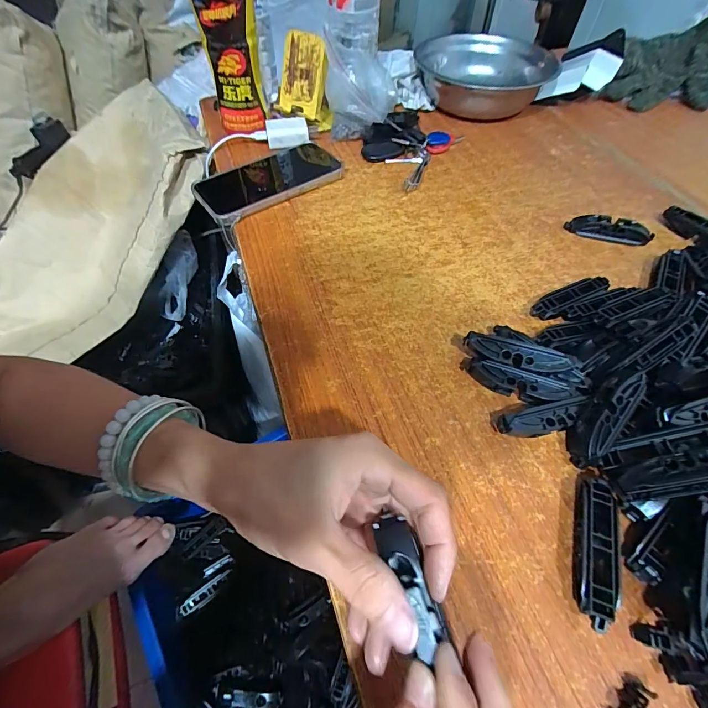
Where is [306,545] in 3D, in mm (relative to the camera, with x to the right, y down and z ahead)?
(-19, 76, 146)

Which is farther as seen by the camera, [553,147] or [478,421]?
[553,147]

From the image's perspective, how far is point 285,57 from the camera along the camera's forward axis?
19.33 inches

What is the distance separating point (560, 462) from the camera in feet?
0.835

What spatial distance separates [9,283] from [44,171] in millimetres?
201

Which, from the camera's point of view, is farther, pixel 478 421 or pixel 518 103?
pixel 518 103

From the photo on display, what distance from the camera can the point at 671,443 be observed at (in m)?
0.232

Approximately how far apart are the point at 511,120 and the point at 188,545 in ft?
2.498

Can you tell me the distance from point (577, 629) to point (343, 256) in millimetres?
329

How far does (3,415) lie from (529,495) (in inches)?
13.02

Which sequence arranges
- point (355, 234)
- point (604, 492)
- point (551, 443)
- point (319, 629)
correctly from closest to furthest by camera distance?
point (604, 492) < point (551, 443) < point (355, 234) < point (319, 629)

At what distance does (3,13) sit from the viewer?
91.2 centimetres

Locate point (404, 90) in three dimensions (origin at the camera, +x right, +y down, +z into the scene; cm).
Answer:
(7.4, -38.7, 54.5)

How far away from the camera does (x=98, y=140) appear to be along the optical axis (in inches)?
25.82

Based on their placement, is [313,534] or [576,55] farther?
[576,55]

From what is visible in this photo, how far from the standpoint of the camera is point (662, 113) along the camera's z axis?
54.6 centimetres

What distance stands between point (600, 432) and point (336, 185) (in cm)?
37.1

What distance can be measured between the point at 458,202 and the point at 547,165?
145 millimetres

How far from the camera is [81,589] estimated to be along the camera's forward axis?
357 mm

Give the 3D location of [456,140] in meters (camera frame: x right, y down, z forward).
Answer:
(0.138, -0.288, 0.500)

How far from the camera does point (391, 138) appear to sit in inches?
19.02

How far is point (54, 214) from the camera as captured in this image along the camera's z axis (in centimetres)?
63.4

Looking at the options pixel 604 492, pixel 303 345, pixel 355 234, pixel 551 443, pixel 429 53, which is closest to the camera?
pixel 604 492
